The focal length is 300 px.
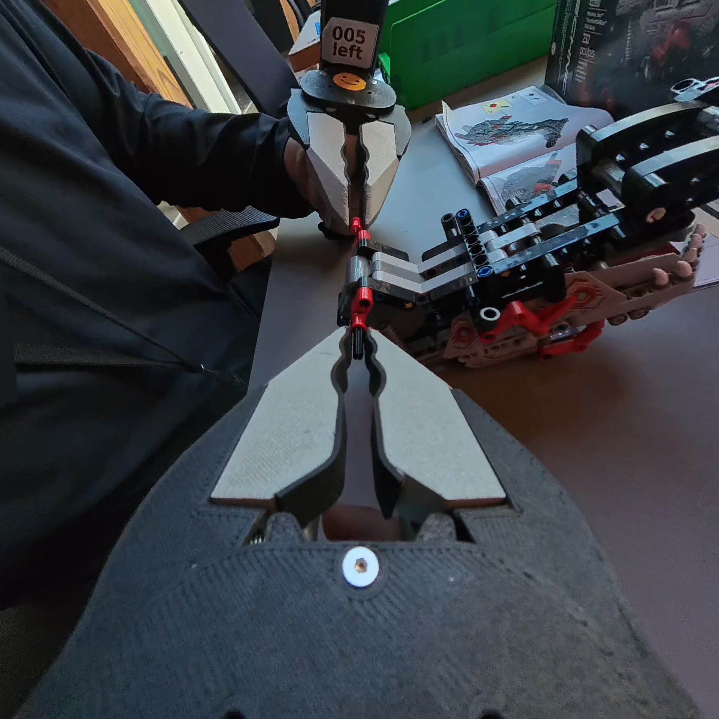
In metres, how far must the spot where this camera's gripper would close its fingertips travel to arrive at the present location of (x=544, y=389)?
0.112

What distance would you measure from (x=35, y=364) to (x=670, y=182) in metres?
0.329

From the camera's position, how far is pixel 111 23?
689mm

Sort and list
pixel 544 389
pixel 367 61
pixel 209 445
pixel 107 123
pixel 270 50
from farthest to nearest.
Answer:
pixel 270 50 → pixel 107 123 → pixel 367 61 → pixel 544 389 → pixel 209 445

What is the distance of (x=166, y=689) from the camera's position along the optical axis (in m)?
0.038

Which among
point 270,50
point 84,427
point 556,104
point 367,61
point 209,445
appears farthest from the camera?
point 270,50

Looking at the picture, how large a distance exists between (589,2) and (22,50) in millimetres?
478

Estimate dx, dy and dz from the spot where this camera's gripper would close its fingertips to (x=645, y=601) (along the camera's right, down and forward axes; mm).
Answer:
(109, 106, -39)

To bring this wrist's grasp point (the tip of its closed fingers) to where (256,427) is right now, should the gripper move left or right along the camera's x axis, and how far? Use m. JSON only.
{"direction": "left", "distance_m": 0.027}

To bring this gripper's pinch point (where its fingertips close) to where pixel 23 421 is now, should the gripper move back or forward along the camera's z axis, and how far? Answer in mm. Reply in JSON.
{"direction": "forward", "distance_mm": 22}

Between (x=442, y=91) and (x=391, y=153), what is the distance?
40.1 centimetres

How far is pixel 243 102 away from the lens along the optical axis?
4000 mm

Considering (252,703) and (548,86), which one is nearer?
(252,703)

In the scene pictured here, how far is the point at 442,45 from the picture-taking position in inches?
16.79

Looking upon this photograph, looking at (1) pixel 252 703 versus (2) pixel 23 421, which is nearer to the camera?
(1) pixel 252 703

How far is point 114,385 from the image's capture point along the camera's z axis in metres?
0.219

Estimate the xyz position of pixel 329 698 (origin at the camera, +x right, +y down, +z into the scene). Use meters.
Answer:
(-0.004, 0.042, 0.037)

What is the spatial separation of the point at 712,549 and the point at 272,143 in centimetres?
40.7

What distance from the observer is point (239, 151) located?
1.033 feet

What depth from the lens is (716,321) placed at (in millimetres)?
163

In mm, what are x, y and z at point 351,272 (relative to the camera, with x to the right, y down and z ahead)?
(-4, -44, 154)

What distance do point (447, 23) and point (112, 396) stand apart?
59.6 centimetres

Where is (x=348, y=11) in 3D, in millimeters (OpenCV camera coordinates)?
(-8, -237, 206)

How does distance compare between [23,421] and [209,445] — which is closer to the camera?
[209,445]

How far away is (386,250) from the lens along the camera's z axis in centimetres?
16.2

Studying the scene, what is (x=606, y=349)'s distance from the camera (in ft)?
0.569

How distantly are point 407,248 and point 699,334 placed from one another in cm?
20.7
